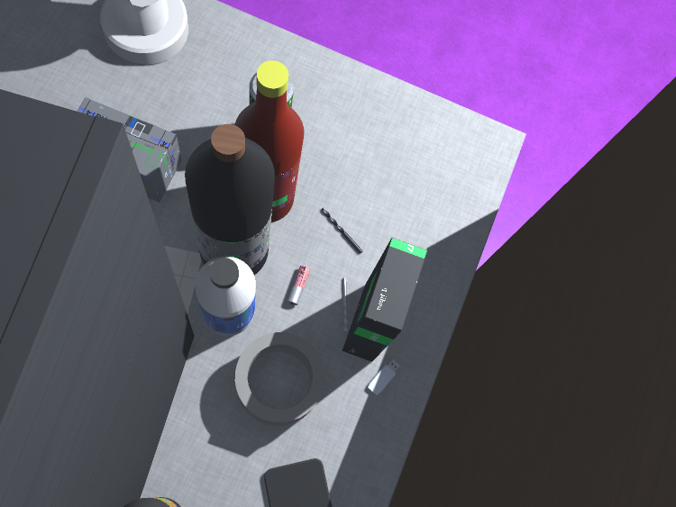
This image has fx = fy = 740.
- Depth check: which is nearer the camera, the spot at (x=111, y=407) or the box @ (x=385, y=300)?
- Going with the spot at (x=111, y=407).
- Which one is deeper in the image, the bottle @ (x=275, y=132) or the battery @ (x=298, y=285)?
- That's the battery.
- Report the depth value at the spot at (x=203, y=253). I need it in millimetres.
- Roughly 877 mm from the viewpoint.
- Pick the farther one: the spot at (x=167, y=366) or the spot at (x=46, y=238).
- The spot at (x=167, y=366) is the more distant one.
